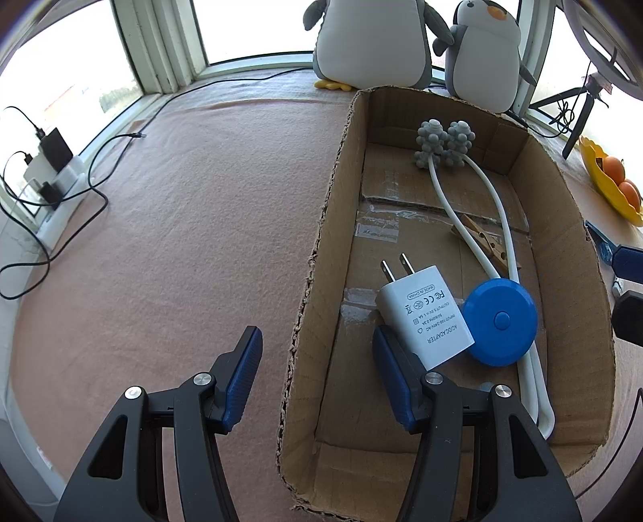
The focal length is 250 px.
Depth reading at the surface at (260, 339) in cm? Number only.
11.9
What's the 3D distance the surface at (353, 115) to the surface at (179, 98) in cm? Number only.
43.3
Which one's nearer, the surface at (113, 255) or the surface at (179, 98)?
surface at (113, 255)
